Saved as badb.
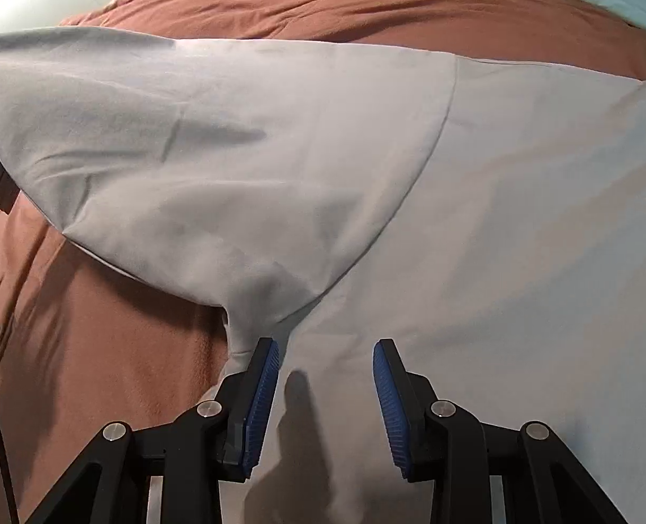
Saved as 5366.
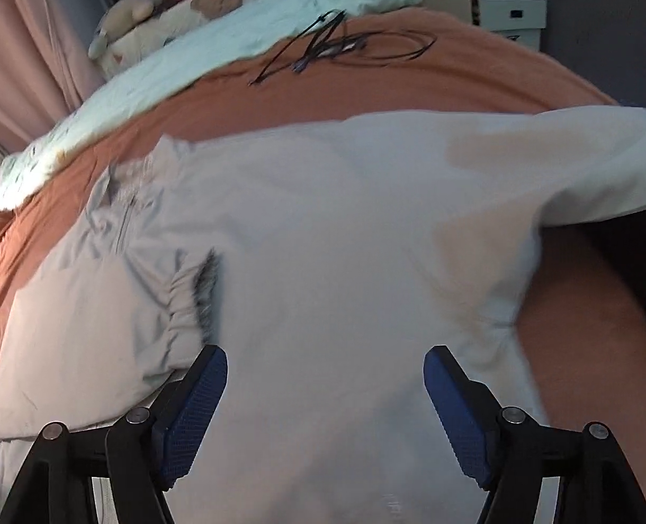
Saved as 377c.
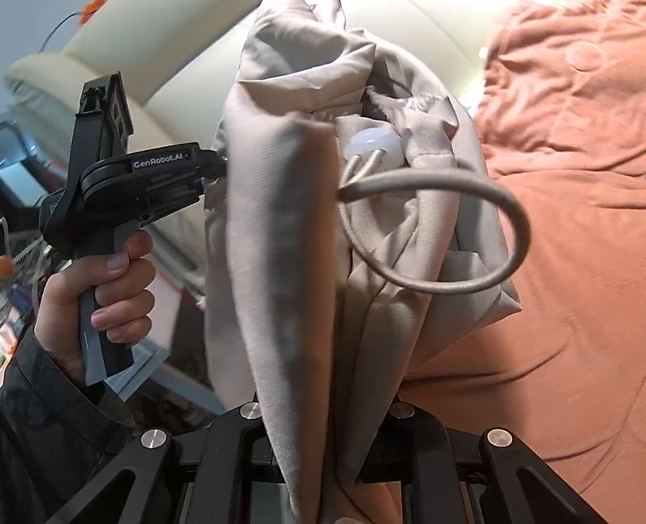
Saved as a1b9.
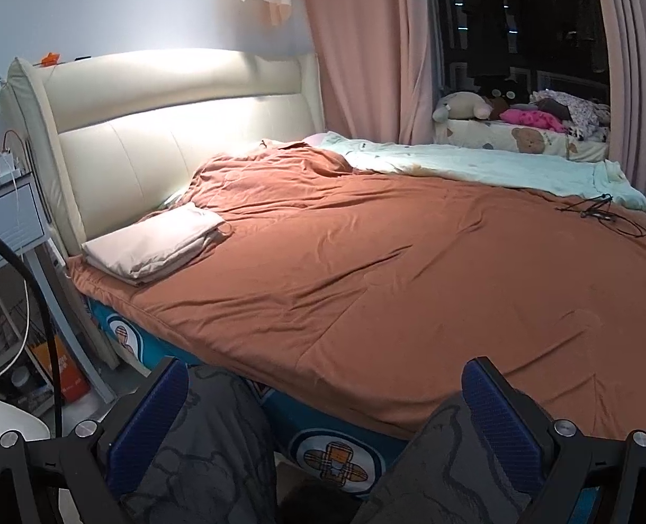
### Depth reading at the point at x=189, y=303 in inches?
20.2 inches

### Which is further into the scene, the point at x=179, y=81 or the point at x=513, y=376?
The point at x=179, y=81

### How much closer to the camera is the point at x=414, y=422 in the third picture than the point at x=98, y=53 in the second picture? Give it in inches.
34.3 inches

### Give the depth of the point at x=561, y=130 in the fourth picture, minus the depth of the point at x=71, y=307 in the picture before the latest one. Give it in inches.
43.5 inches

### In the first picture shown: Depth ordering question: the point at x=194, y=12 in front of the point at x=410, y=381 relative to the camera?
No

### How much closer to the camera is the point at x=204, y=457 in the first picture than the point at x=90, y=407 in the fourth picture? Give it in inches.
27.9 inches

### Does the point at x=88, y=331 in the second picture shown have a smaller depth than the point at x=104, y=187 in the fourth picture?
Yes

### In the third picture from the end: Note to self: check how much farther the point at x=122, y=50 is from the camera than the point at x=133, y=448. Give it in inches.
36.7 inches

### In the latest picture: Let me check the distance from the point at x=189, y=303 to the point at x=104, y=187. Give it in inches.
33.2 inches

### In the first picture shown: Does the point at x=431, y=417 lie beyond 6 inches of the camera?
No

